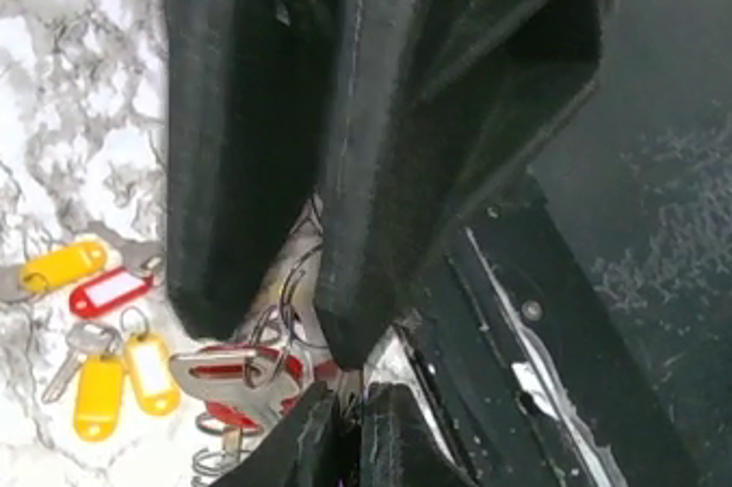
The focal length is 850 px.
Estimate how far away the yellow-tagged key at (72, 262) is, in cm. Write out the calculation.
Actual size ≈ 4.9 cm
Edge pixels: (22, 282), (107, 249)
Size in pixels = √((107 − 22)² + (282 − 249)²) = 91 px
Depth = focal length × actual size ÷ size in pixels = 850 × 4.9 ÷ 91 = 45.8 cm
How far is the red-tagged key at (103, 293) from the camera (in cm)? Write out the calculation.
Actual size ≈ 4.0 cm
Edge pixels: (71, 310), (137, 277)
Size in pixels = √((137 − 71)² + (310 − 277)²) = 74 px
Depth = focal length × actual size ÷ size in pixels = 850 × 4.0 ÷ 74 = 45.9 cm
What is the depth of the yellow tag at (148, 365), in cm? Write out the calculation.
Actual size ≈ 4.8 cm
Edge pixels: (138, 334), (164, 415)
Size in pixels = √((164 − 138)² + (415 − 334)²) = 85 px
Depth = focal length × actual size ÷ size in pixels = 850 × 4.8 ÷ 85 = 48.0 cm
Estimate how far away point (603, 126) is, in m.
0.606
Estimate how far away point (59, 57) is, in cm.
55.7
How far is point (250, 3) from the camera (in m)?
0.126
